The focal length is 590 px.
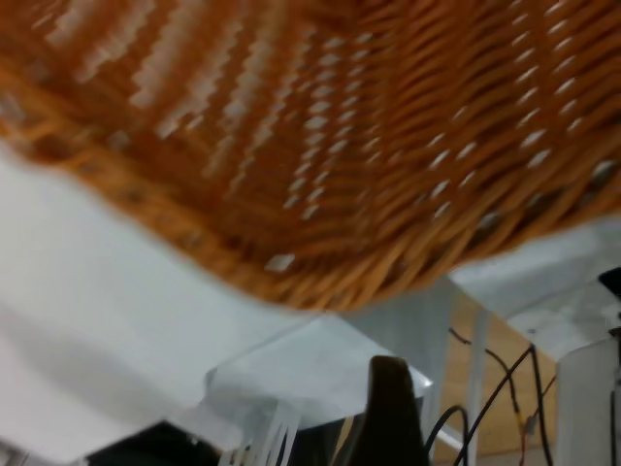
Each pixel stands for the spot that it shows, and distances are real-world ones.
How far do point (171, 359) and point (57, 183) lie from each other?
16.5 cm

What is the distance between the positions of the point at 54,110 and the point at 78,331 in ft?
0.999

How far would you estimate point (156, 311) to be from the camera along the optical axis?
375 millimetres

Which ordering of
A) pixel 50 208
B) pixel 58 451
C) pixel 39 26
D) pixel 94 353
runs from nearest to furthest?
1. pixel 39 26
2. pixel 50 208
3. pixel 94 353
4. pixel 58 451

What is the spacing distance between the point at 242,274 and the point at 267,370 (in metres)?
0.237

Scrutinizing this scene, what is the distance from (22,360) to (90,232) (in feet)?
0.741

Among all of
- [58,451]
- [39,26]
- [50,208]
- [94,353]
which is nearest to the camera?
[39,26]

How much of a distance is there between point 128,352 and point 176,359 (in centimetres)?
3.9

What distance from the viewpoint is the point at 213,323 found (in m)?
0.365

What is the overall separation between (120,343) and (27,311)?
0.230ft

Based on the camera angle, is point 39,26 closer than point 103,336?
Yes

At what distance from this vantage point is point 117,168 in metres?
0.160

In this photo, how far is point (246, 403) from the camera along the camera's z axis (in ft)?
1.438

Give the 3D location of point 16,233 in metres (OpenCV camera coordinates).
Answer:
(-0.170, -0.003, 0.351)

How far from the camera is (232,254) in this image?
169 mm

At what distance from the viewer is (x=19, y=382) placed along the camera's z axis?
0.533 meters

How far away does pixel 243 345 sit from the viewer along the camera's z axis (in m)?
0.374

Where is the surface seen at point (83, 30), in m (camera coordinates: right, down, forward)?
(-0.063, -0.060, 0.171)

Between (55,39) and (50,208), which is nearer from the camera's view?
(55,39)

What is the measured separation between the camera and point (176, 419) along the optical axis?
1.625 ft

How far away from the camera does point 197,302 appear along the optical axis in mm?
352

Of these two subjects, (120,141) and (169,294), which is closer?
(120,141)

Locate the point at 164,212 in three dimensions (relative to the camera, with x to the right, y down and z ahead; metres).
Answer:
(-0.039, -0.007, 0.165)
